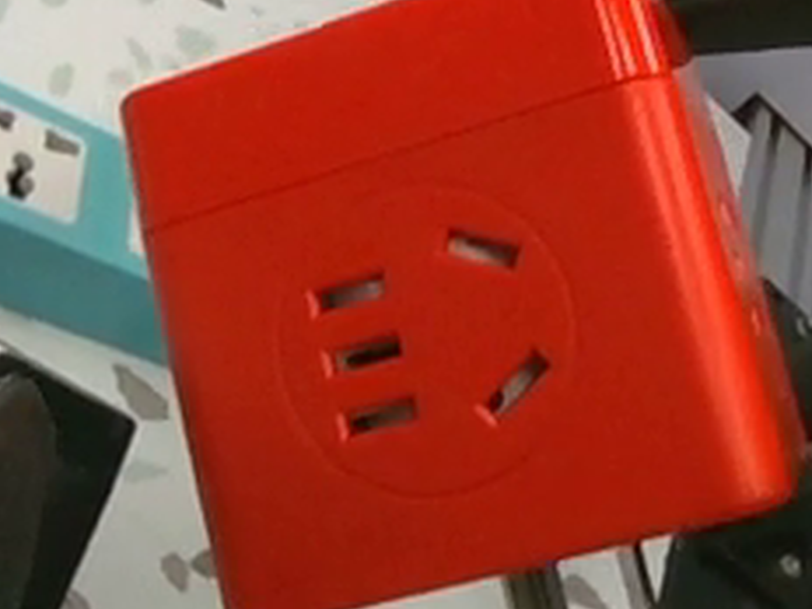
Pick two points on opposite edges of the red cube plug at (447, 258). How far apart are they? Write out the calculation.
Actual size: about 5.8 cm
Opposite edges: (384, 6), (525, 569)
Size in the image = sqrt((525 - 384)^2 + (569 - 6)^2) = 580 px
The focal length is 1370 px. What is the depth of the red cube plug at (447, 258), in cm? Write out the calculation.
Distance from the camera = focal length * actual size / size in the image = 1370 * 5.8 / 580 = 13.7 cm
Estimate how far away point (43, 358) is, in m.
0.37
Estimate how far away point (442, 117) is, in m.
0.14
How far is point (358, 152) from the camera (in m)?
0.14
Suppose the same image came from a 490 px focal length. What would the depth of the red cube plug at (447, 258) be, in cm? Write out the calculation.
Distance from the camera = focal length * actual size / size in the image = 490 * 5.8 / 580 = 4.9 cm
